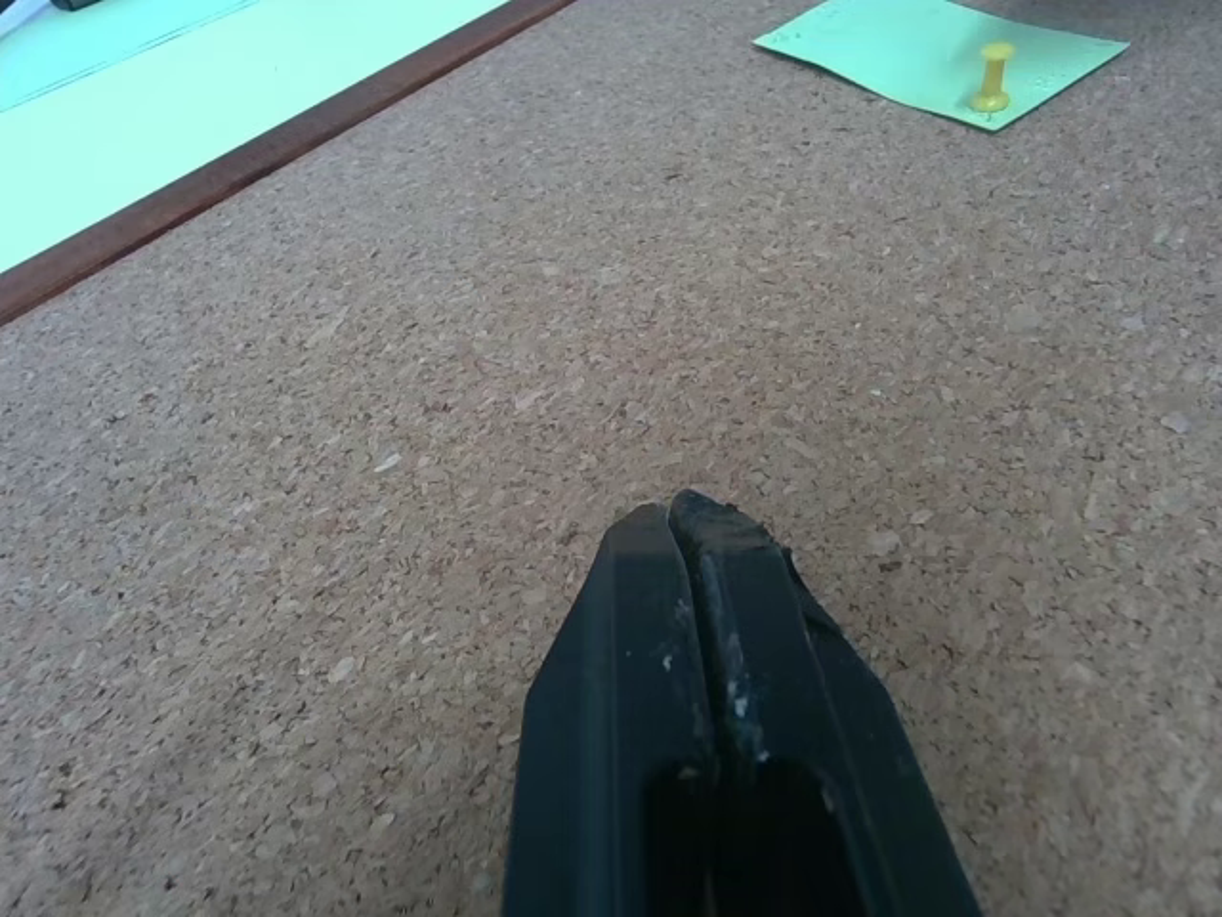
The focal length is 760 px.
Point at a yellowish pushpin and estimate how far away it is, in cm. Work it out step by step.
Position in the image: (991, 73)
Edges: (987, 112), (996, 42)
Size in the image = √((996 - 987)² + (112 - 42)²) = 71 px
True size ≈ 1.5 cm
Distance from the camera = focal length · true size / size in the image = 760 · 1.5 / 71 = 16.1 cm
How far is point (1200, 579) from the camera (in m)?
0.094
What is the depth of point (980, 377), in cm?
11.9
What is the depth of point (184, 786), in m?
0.095
